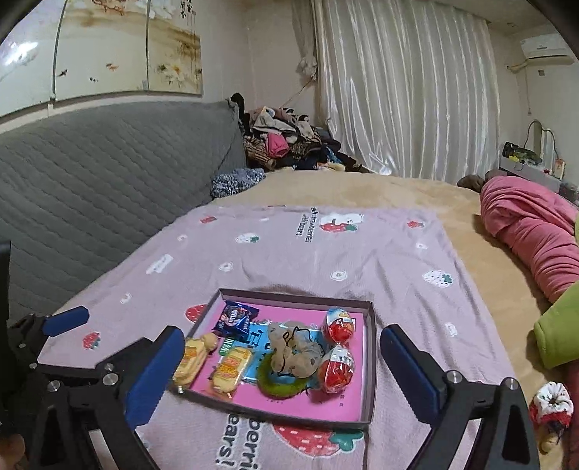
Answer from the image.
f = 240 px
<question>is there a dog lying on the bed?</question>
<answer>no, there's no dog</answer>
<question>The tray near (369, 360) is less than 5in from camera, true? Reply YES or NO.</question>
<answer>NO</answer>
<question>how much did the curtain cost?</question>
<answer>i can't tell the price of the curtain from a photo.</answer>
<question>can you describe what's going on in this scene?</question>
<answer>it's a bedroom with a bed covered by a pale sheet that has strawberry prints, and a pink-bottomed tray of small items sits on it. a pile of clothes is at the back near a light curtain, with a grey padded headboard on the left and a rolled pink blanket on the right. black and blue gripper parts show at both lower corners.</answer>
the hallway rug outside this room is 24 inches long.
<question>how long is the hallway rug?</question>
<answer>24 inches</answer>
